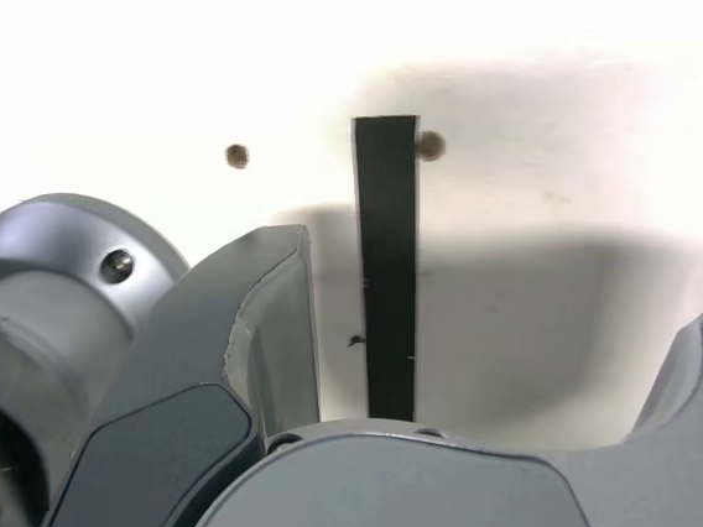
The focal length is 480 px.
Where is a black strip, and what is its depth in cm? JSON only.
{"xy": [385, 140], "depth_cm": 15.3}
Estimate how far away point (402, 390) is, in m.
0.199
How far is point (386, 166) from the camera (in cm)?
15.7
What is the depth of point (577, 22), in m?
0.128
